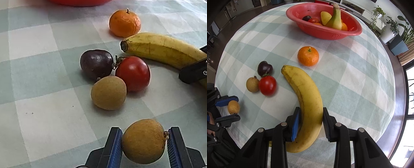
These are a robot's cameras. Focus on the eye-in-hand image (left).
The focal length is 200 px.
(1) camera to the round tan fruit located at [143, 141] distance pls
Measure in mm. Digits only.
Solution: 105
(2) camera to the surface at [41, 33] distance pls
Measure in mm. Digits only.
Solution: 221
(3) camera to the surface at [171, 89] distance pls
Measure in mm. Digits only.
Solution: 192
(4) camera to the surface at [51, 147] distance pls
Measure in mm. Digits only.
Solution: 134
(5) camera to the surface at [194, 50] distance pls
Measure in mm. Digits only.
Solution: 199
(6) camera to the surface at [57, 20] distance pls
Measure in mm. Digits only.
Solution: 244
